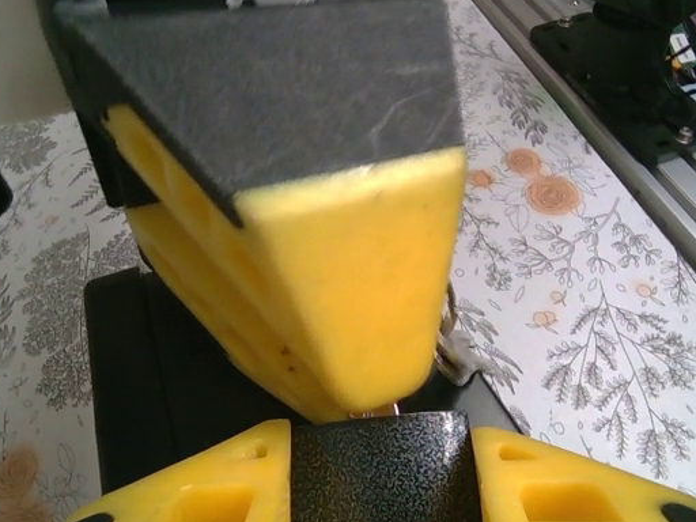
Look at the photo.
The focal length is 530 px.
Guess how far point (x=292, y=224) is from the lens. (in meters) About 0.07 m
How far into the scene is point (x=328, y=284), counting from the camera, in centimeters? About 7 cm
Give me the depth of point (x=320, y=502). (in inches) About 3 in
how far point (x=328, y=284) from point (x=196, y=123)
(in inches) About 1 in
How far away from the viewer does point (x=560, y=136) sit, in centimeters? About 42 cm
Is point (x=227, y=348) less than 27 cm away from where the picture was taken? Yes
